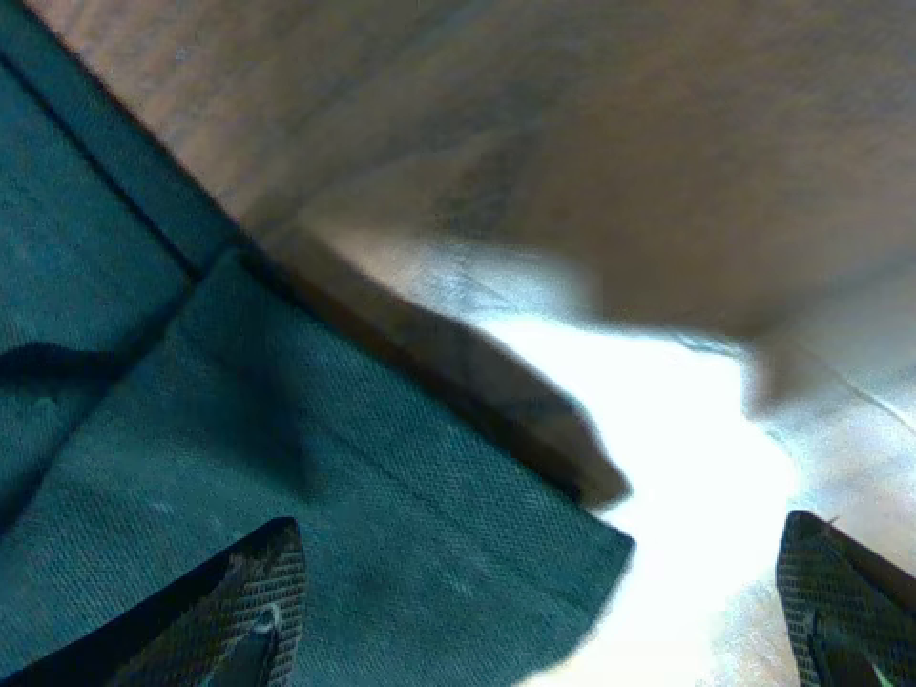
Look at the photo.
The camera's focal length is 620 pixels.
What do the fingertips have to move, sideways, up/down and forward/back, to reach the garment @ (163, 413)?
A) 0.065 meters to the left, 0.015 meters up, 0.020 meters forward
B) 0.065 meters to the right, 0.015 meters up, 0.020 meters forward
-> A
